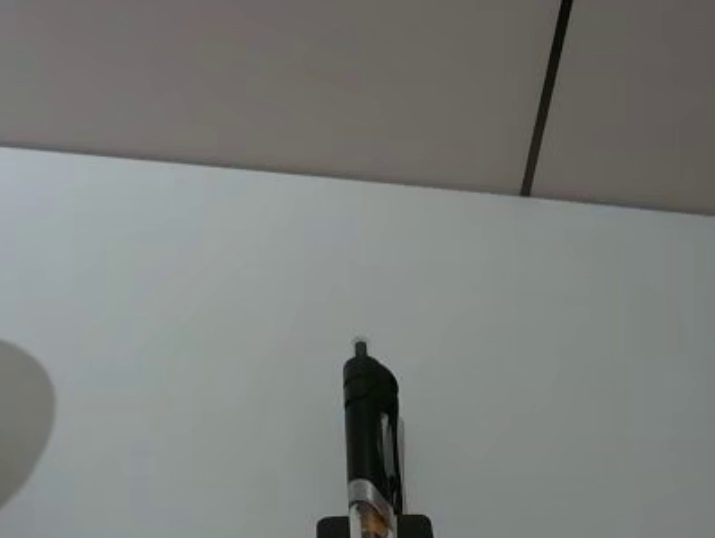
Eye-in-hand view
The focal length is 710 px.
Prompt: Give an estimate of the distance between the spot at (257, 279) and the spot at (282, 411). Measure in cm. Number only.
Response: 7.2

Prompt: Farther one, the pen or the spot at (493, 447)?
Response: spot at (493, 447)

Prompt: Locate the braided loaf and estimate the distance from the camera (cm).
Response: not visible

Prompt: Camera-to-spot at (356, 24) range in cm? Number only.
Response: 30.5

